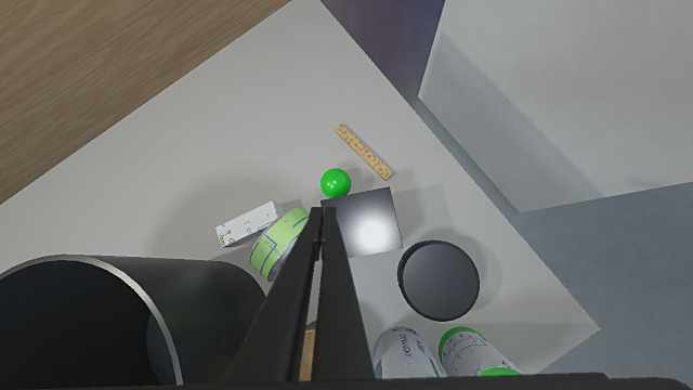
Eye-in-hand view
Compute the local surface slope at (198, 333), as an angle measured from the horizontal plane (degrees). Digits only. 84
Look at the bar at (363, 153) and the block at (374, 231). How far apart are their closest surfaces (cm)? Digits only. 2.1
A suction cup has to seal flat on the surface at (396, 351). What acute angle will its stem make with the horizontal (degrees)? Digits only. 0
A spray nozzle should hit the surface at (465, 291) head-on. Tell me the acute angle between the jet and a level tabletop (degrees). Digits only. 90
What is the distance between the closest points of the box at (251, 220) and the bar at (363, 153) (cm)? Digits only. 12.3
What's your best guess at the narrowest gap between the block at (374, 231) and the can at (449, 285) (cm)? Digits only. 1.0
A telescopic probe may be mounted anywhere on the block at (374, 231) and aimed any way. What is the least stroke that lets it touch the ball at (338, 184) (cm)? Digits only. 0.6
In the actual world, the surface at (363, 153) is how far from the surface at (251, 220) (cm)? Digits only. 16.8
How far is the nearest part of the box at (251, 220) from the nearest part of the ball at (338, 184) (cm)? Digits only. 6.1
